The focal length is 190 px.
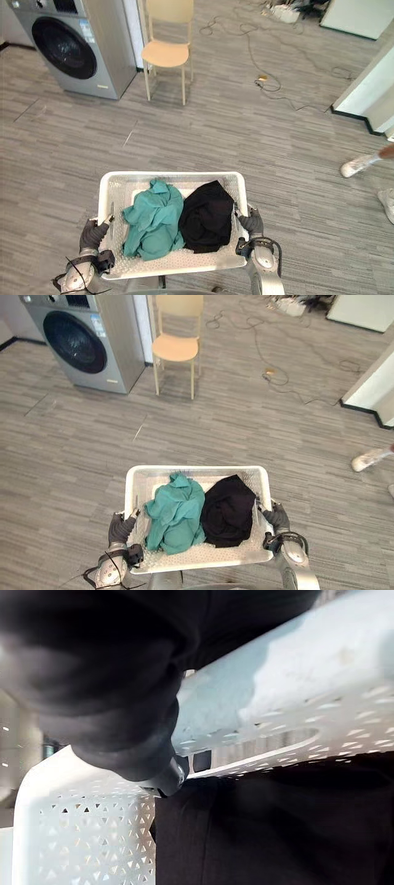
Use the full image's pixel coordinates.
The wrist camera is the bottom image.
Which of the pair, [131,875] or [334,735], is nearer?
[334,735]

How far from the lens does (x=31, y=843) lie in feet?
0.514

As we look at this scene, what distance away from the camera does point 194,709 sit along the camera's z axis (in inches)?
3.09

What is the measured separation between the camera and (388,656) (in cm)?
4.8

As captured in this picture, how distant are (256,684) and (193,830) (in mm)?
155

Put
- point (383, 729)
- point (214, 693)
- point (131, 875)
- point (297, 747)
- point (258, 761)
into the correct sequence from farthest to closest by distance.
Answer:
point (131, 875), point (258, 761), point (297, 747), point (383, 729), point (214, 693)

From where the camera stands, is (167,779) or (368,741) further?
(368,741)

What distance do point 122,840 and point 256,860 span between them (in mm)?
144

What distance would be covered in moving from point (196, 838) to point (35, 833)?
14.0cm

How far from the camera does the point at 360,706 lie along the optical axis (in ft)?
0.221

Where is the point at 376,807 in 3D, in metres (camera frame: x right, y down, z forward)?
(0.147, 0.050, 0.147)

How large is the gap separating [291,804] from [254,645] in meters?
0.153

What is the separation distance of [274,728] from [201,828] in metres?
0.131

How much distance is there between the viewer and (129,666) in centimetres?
4.3

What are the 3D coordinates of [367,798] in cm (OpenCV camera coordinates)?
(14.4, 4.4, 15.2)

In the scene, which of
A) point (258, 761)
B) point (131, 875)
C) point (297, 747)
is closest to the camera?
point (297, 747)

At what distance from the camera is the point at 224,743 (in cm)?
9.1

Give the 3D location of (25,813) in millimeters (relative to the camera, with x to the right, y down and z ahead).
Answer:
(-142, 59, 159)

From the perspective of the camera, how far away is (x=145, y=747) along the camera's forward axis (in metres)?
0.063

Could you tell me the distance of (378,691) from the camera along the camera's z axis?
0.057 meters

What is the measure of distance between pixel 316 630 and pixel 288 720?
3.1 cm

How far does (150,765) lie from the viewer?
0.236 ft
